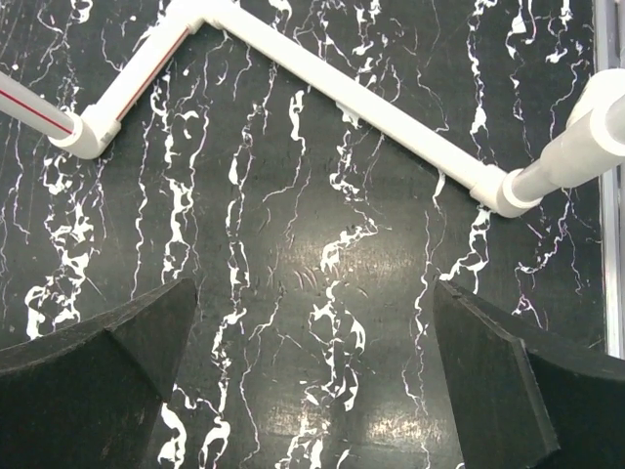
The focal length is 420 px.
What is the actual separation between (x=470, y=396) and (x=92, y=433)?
8.9 cm

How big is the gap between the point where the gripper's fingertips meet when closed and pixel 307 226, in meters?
0.253

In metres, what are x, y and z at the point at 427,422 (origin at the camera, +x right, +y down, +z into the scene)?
(0.100, 0.163, 0.359)

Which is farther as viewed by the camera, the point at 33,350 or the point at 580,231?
the point at 580,231

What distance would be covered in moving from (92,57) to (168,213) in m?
0.196

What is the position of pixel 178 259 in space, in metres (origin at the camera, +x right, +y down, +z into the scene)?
(-0.127, 0.024, 0.409)

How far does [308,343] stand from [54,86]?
37.6cm

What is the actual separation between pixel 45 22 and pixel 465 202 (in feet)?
1.586

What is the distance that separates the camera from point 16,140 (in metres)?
0.450

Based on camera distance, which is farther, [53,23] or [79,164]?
[53,23]

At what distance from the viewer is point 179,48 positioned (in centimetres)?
44.9

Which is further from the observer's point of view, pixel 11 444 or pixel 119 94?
pixel 119 94

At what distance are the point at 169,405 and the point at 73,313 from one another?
129 millimetres

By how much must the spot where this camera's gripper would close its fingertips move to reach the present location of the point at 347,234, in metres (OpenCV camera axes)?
(0.033, -0.019, 0.246)

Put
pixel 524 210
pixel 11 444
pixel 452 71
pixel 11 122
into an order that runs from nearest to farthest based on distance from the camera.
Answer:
pixel 11 444
pixel 524 210
pixel 452 71
pixel 11 122

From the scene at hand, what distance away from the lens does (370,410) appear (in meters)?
0.366

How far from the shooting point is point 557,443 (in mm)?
68

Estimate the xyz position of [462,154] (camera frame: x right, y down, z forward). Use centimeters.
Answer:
(13.3, -7.0, 36.9)

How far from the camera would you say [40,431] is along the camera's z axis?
7.2cm

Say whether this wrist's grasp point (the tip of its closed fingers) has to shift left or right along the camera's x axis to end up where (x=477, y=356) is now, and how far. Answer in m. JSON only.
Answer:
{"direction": "right", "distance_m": 0.042}

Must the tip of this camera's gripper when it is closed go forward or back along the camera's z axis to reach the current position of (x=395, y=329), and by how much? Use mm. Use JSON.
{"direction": "forward", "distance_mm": 226}

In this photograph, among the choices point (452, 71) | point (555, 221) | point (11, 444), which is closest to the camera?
point (11, 444)

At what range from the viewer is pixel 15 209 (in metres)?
0.437

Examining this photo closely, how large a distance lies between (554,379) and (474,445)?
49mm

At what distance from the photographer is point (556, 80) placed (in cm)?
39.9

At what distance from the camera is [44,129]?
1.206ft

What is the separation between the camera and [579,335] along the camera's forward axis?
0.356m
